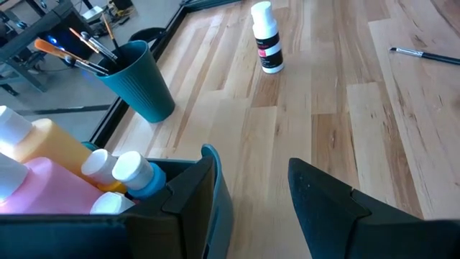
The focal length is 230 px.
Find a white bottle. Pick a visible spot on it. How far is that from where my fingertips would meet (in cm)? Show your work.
Where the fingertips would meet: pixel (253, 172), depth ≈ 11.0 cm
White bottle: pixel (264, 27), depth ≈ 30.9 cm
Forward = object depth − fingertip depth = 30.9 − 11.0 = 19.9 cm
Right of the fingertips ≈ 3.4 cm
Down from the fingertips ≈ -15.7 cm
Straight-line distance = √(forward² + right² + down²) = √(19.9² + 3.4² + (-15.7)²) = 25.6 cm
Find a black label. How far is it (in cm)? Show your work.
Pixel: (266, 43)
Edge pixels: (257, 44), (279, 39)
Apparent size = √((279 − 257)² + (44 − 39)²) = 23 px
Real size ≈ 3.1 cm
Distance = focal length × real size ÷ apparent size = 230 × 3.1 ÷ 23 = 31.0 cm
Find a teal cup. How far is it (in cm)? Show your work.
Pixel: (136, 83)
Edge pixels: (118, 52), (151, 122)
Apparent size = √((151 − 118)² + (122 − 52)²) = 77 px
Real size ≈ 11.2 cm
Distance = focal length × real size ÷ apparent size = 230 × 11.2 ÷ 77 = 33.5 cm
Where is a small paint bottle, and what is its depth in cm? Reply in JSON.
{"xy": [139, 173], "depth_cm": 18.7}
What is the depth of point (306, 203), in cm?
8.5
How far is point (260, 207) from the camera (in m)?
0.238
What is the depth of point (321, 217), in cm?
7.5
